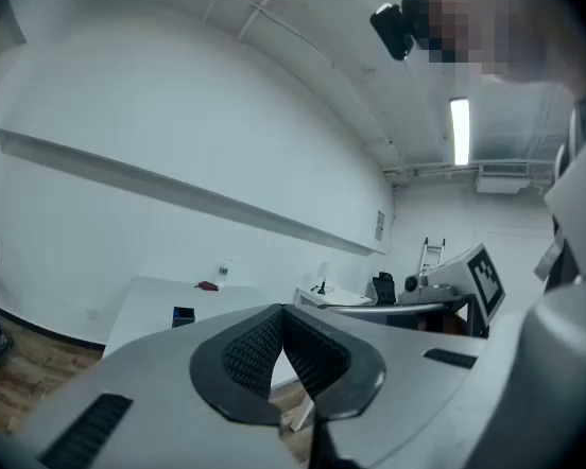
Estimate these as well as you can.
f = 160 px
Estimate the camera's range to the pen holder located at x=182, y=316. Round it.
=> Roughly 49 cm
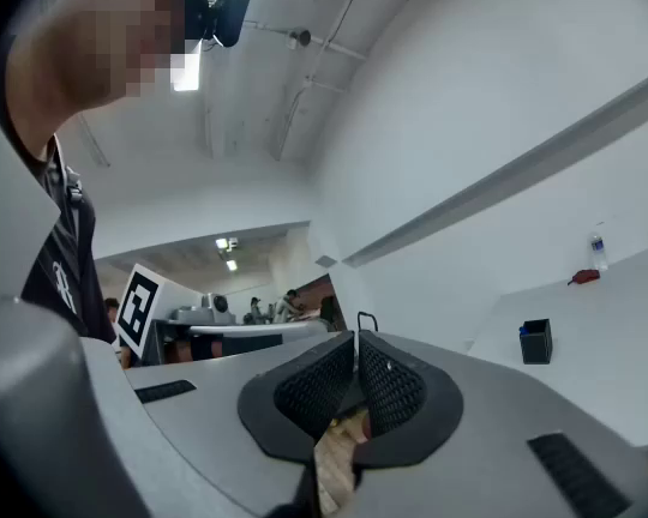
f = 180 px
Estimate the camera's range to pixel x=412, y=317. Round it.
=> Roughly 132 cm
